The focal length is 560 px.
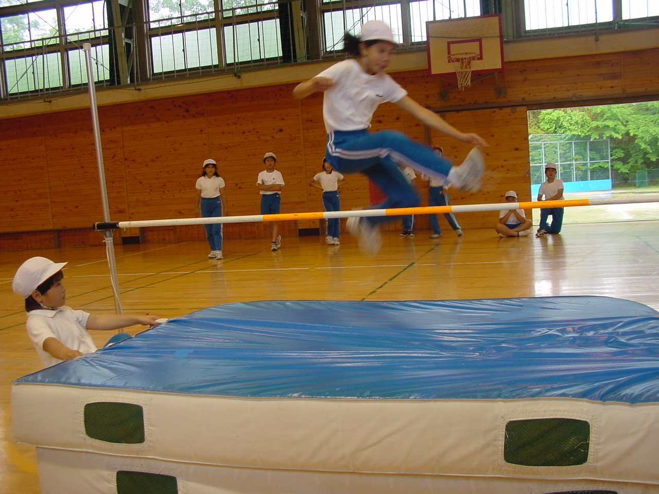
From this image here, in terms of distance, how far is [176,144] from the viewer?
35.6 feet

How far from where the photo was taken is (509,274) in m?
4.95

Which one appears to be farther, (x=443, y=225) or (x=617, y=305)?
(x=443, y=225)

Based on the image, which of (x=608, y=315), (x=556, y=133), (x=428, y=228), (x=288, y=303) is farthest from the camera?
(x=556, y=133)

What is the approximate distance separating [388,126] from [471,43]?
1941mm

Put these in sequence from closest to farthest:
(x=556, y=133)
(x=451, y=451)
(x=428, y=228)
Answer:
(x=451, y=451) < (x=428, y=228) < (x=556, y=133)

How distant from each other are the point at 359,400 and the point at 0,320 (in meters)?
4.13

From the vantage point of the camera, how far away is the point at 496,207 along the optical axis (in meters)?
2.52

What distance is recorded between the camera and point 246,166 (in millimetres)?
10453

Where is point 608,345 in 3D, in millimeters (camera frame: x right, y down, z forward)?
(1016, 357, 2029)

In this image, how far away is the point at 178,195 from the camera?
10.9 m

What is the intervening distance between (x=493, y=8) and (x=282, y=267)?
6027mm

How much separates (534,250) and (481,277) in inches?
72.0

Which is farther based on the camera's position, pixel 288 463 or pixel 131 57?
pixel 131 57

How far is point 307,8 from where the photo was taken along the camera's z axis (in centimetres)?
1006

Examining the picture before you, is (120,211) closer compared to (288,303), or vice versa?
(288,303)

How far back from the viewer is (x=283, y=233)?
1067 centimetres

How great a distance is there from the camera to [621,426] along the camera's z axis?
141 centimetres

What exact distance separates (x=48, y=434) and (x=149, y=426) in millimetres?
365

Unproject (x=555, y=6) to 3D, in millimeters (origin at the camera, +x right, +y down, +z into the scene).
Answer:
(3684, -3927, 9086)

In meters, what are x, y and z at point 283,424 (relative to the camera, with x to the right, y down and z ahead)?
(-0.13, 0.51, 1.59)

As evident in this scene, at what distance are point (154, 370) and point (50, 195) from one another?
11062 mm

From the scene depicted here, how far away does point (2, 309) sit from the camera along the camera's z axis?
5133 mm
